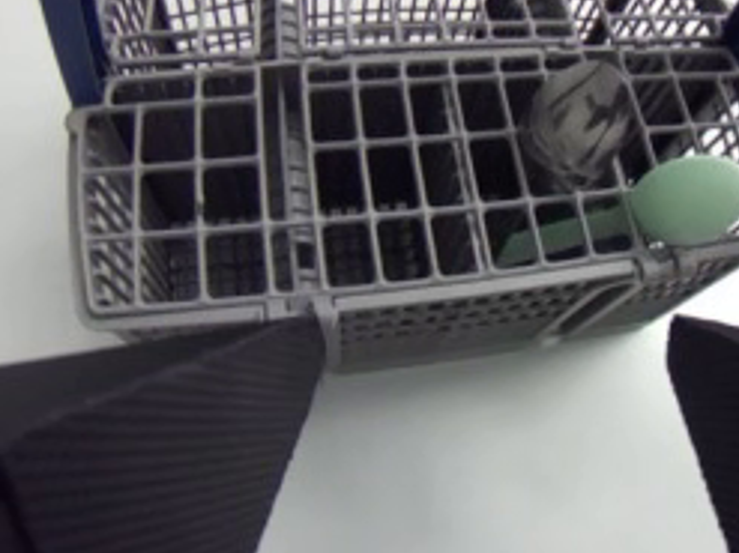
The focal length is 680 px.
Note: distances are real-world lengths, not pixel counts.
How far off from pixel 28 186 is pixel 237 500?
0.262 meters

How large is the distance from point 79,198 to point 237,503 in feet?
0.351

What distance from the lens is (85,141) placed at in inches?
6.86

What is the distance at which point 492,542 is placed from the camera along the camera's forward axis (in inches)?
10.36

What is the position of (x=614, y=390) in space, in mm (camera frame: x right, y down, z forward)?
(106, 53, 284)

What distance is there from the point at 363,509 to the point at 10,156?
0.233 m

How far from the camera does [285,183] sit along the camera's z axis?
18.1 cm

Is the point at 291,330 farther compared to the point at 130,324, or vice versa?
the point at 130,324

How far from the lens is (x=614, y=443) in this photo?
0.908ft

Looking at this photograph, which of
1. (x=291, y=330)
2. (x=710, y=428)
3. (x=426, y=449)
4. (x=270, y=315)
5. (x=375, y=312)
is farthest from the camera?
(x=426, y=449)

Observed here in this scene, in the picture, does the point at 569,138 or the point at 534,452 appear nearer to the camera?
the point at 569,138

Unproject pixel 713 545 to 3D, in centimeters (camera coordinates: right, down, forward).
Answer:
(14.6, 12.9, 26.2)

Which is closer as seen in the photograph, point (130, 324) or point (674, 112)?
point (130, 324)

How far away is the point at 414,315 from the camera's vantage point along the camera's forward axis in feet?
0.648

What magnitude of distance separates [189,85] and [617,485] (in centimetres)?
23.1

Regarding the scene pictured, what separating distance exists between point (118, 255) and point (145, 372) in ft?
0.369

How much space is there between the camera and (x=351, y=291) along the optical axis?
6.67 inches

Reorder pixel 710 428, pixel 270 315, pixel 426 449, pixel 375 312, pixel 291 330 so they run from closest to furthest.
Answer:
pixel 710 428 < pixel 291 330 < pixel 270 315 < pixel 375 312 < pixel 426 449

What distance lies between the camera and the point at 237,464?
0.314ft

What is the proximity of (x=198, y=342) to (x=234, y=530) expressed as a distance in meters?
0.029

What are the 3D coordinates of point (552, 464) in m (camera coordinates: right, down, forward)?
(0.074, 0.082, 0.274)

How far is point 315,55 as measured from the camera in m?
0.188

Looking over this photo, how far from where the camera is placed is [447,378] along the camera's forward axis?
0.933ft
